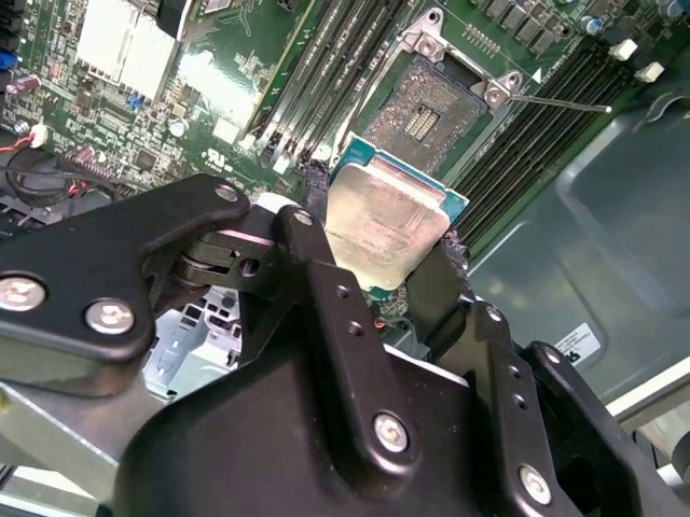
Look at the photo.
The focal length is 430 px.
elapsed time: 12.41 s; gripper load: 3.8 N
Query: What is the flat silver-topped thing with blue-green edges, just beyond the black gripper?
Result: It is a computer processor chip.
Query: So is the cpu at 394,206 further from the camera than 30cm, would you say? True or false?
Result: false
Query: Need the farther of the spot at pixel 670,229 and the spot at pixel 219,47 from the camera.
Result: spot at pixel 219,47
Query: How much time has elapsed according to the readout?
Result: The elapsed time is 12.41 s.
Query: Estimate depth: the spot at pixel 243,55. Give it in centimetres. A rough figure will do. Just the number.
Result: 23
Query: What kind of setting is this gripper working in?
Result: It is working inside an open computer or server case, over a green circuit board.
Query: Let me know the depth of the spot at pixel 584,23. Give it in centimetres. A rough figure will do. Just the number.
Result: 21
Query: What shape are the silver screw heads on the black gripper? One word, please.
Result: Round
